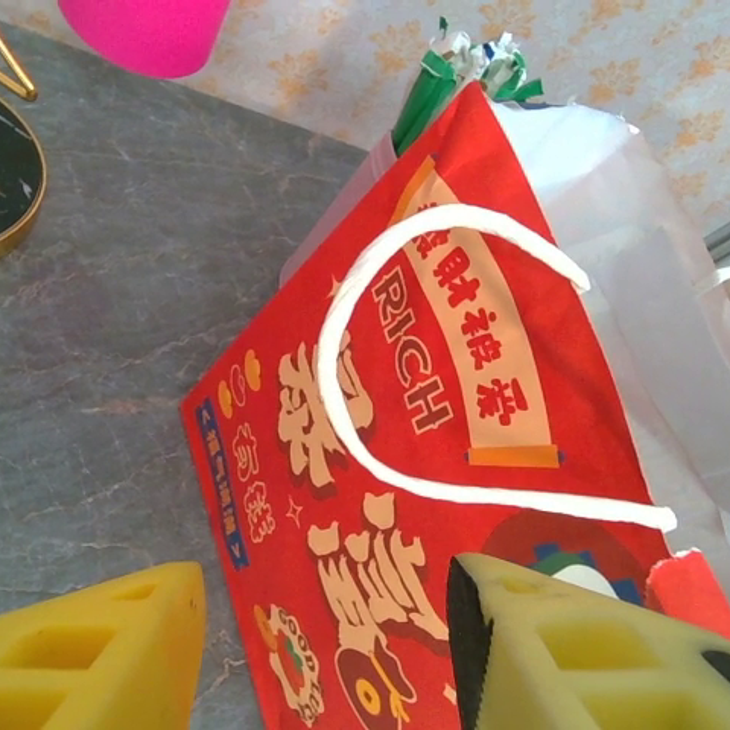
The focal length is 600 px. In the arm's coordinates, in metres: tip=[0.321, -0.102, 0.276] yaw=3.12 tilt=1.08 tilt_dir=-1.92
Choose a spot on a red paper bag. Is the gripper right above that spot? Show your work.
Red paper bag: pixel (473, 376)
Going straight down, the gripper lands at: (54, 677)
Gap right in the picture ≈ 0.073 m
Gap up in the picture ≈ 0.075 m
Picture right, in the arm's axes = (cos(yaw), sin(yaw)) = (cos(3.12), sin(3.12)) = (-1.000, 0.022)
Picture up, in the arm's axes = (-sin(yaw), cos(yaw)) = (-0.022, -1.000)
Move = gap right * picture right + gap up * picture up = 0.073 * (-1.000, 0.022) + 0.075 * (-0.022, -1.000) = (-0.075, -0.073) m
Target = tip + move = (0.321, -0.102) + (-0.075, -0.073) = (0.246, -0.175) m
Length of the move = sqrt((-0.075)^2 + (-0.073)^2) = 0.105 m
Lined up (within 0.02 m)? 0.105 >= 0.02, so no
